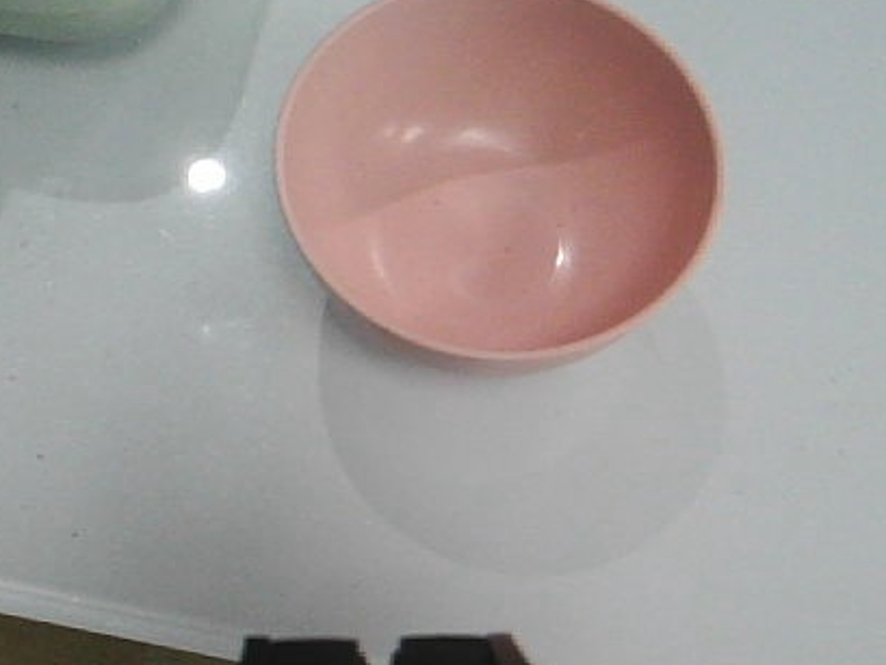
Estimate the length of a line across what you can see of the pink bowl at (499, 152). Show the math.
True span ~ 13.3 cm
Edges: (278, 167), (718, 167)
Span in pixels = 718 - 278 = 440 px
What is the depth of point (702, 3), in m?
0.420
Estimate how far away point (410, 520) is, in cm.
34.8
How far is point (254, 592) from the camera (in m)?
0.339
